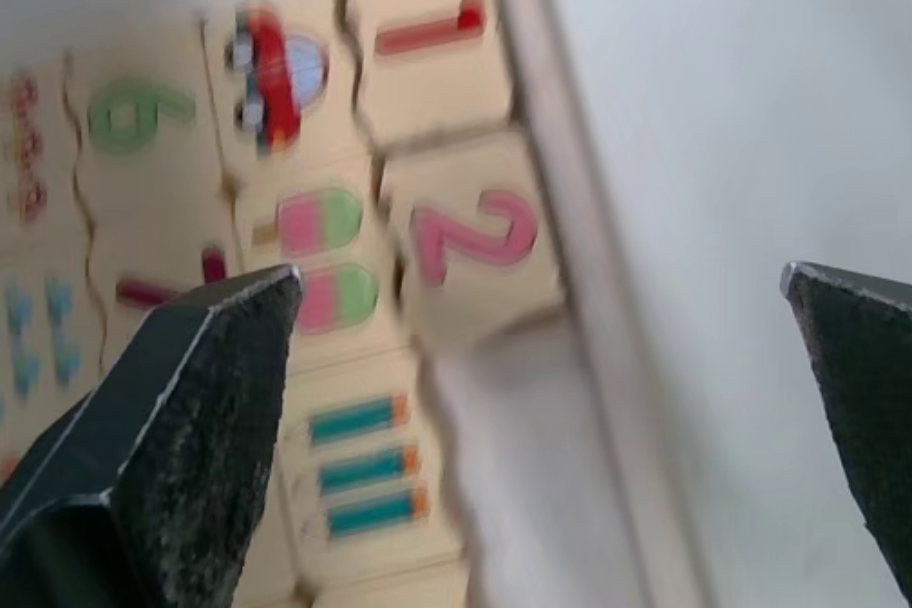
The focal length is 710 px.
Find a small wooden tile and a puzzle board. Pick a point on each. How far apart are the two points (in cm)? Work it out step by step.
Small wooden tile: at (467, 219), depth ≈ 12.9 cm
Puzzle board: at (335, 125), depth ≈ 13.3 cm
Difference across the image ≈ 3.0 cm
Depth difference = 13.3 − 12.9 = 0.4 cm
Total distance = √(difference across the image² + depth difference²) = √(3.0² + 0.4²) = 3.0 cm
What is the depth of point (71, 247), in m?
0.13
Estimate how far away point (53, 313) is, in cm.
13.1
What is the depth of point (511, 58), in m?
0.13
